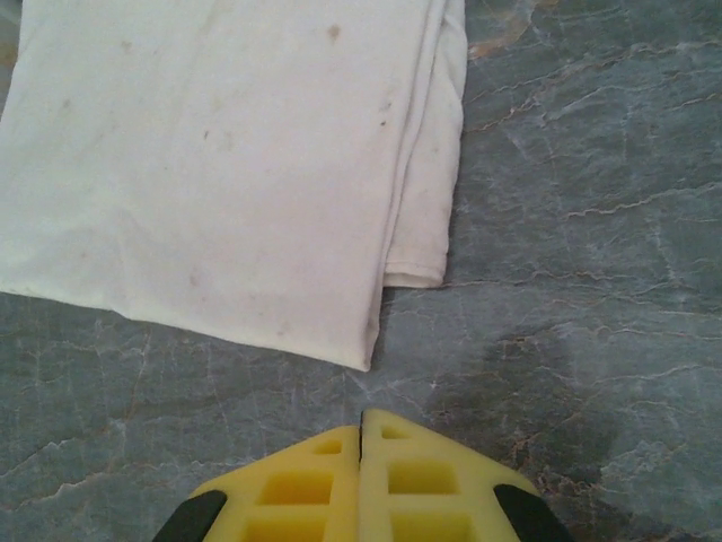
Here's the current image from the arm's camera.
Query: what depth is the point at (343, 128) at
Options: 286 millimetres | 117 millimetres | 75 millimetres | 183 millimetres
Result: 183 millimetres
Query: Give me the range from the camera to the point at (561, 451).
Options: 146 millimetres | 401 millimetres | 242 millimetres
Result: 146 millimetres
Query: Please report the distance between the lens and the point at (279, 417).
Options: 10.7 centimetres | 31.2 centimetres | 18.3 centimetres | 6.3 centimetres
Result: 18.3 centimetres
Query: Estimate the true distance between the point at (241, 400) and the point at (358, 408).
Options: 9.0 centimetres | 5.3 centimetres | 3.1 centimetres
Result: 5.3 centimetres
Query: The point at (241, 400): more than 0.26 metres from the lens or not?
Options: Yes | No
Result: No
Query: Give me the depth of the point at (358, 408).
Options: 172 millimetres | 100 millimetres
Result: 172 millimetres
